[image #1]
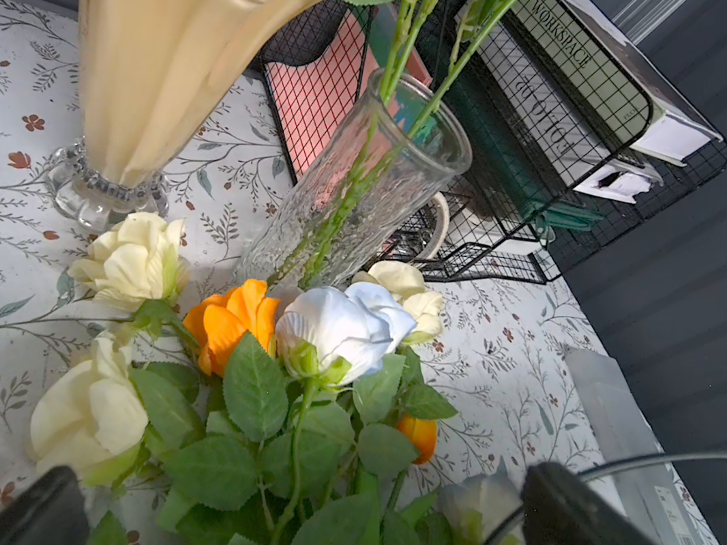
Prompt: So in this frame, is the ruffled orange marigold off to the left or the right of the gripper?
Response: left

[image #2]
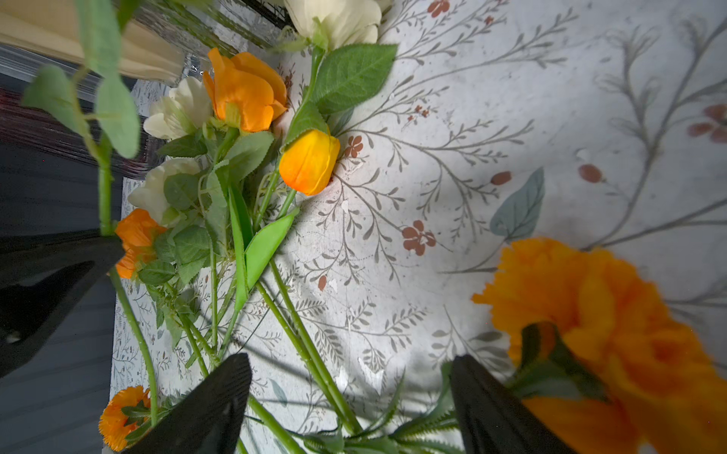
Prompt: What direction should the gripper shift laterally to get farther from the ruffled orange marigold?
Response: left

